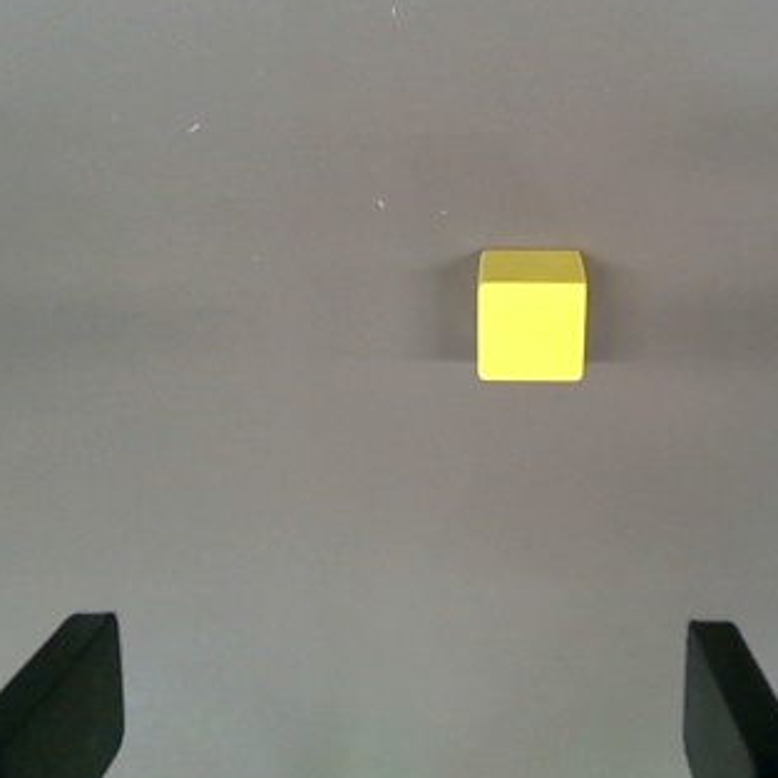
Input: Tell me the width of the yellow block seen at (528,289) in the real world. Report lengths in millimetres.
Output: Around 48 millimetres across.
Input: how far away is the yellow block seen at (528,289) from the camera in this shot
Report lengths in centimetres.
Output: Approximately 43.4 centimetres.
